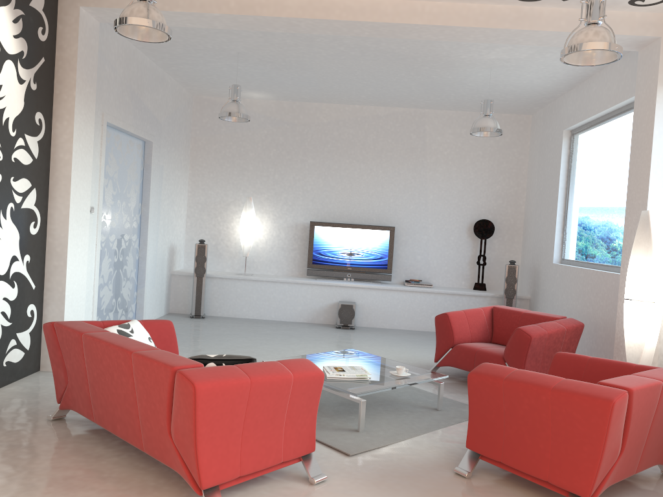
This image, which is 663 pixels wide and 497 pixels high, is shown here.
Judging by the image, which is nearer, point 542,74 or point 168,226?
point 542,74

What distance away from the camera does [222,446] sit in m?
2.89

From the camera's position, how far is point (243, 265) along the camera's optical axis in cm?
948

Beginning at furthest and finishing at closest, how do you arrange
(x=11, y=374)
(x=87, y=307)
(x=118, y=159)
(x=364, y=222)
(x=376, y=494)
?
(x=364, y=222) > (x=118, y=159) > (x=87, y=307) > (x=11, y=374) > (x=376, y=494)

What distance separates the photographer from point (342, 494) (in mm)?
3185

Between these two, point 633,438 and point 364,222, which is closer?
point 633,438

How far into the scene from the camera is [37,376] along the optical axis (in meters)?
5.04

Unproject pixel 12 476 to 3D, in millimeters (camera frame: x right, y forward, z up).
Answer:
(-1741, 3136, -1246)

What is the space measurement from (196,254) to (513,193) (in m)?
5.10

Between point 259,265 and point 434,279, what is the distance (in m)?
2.86

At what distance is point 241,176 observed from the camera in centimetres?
943

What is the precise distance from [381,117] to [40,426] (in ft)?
22.8

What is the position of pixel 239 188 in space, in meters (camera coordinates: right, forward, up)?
(-1.51, 9.44, 0.98)

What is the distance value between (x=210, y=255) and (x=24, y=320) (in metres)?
4.62

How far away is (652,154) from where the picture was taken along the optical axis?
4.97 metres

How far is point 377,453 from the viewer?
3795 millimetres

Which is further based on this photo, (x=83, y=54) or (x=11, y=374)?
(x=83, y=54)

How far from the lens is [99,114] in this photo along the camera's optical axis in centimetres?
609

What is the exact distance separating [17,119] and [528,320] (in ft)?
16.6

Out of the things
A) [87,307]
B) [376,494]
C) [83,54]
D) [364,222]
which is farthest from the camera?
[364,222]

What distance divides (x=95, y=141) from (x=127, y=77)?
3.75 ft

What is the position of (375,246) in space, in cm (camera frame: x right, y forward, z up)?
(71, 914, 4)

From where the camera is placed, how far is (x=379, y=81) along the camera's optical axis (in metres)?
7.75
